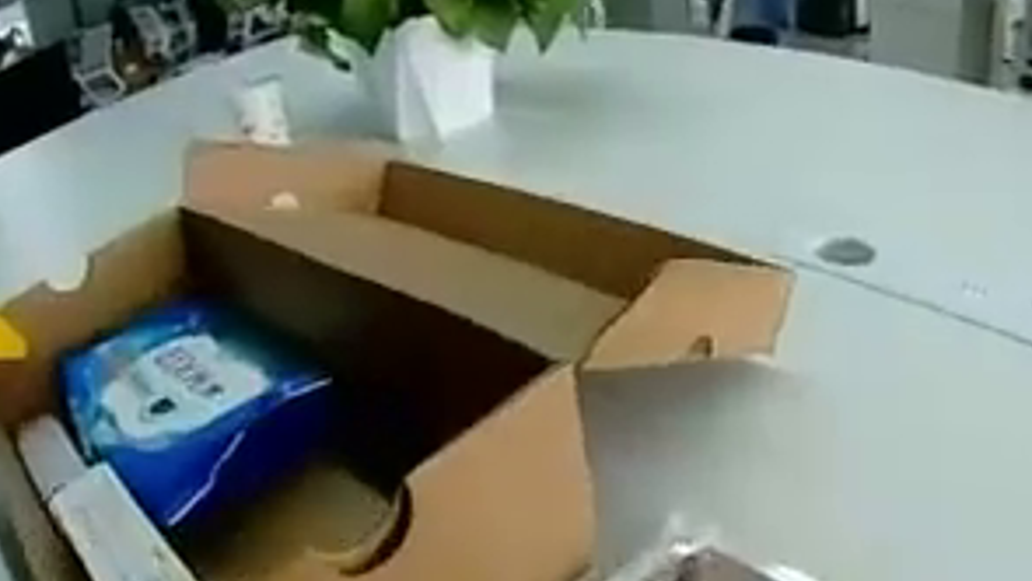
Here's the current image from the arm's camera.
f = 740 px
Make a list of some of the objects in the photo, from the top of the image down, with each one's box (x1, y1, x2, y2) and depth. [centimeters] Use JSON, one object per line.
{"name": "white paper cup", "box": [231, 77, 290, 144], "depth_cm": 72.1}
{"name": "blue plastic tissue pack", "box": [59, 298, 332, 532], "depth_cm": 30.1}

